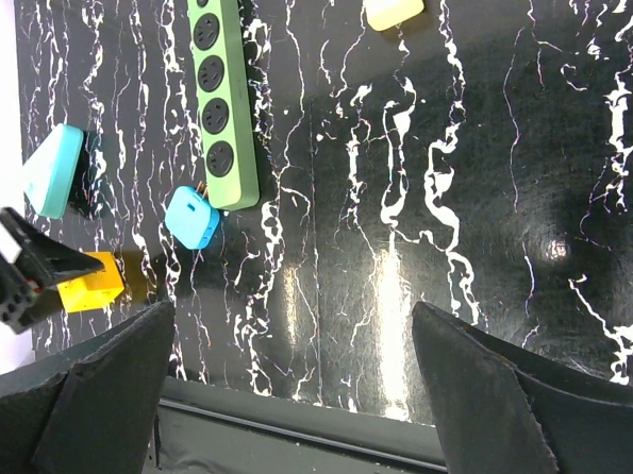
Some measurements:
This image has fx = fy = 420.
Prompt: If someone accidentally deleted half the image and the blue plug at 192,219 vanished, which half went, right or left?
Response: left

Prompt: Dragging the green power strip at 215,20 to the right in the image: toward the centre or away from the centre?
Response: toward the centre

